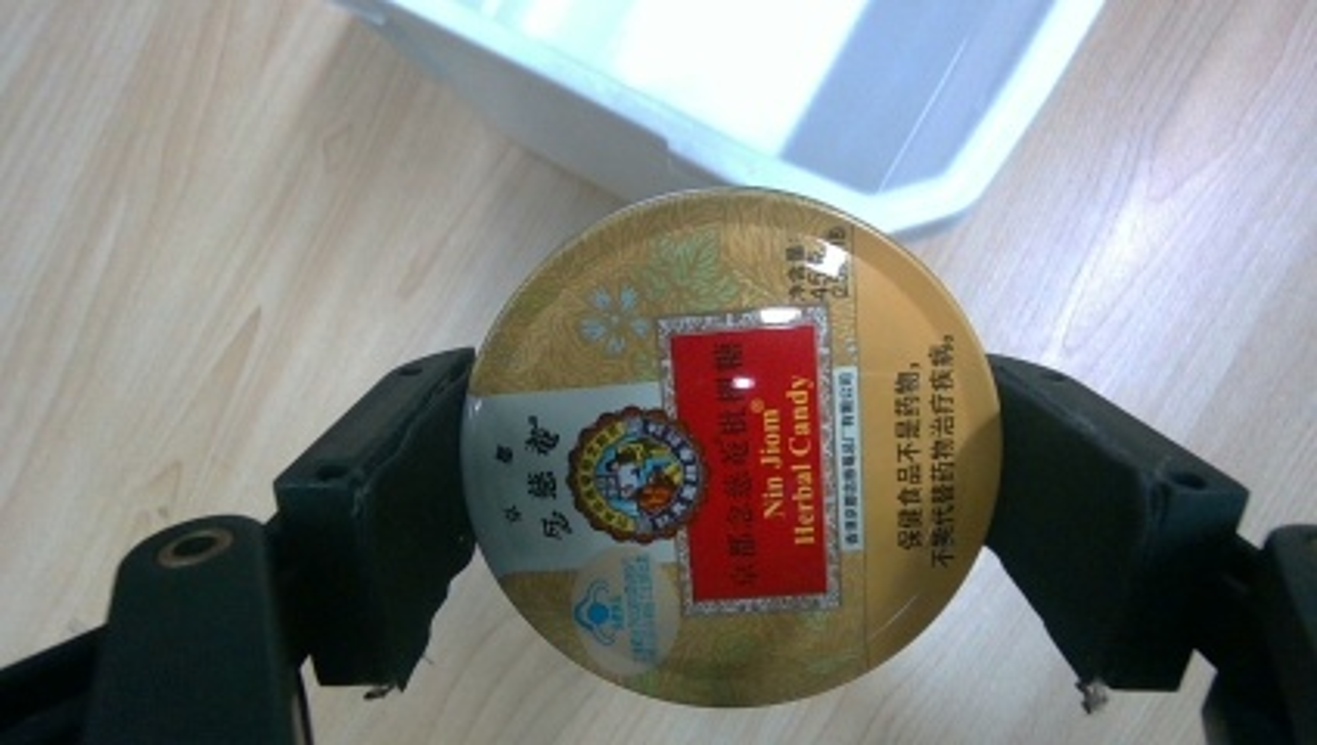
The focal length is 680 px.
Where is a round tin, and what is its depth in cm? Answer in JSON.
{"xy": [734, 433], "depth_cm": 8.1}
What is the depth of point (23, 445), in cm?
28.8
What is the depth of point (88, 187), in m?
0.29
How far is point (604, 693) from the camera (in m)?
0.25
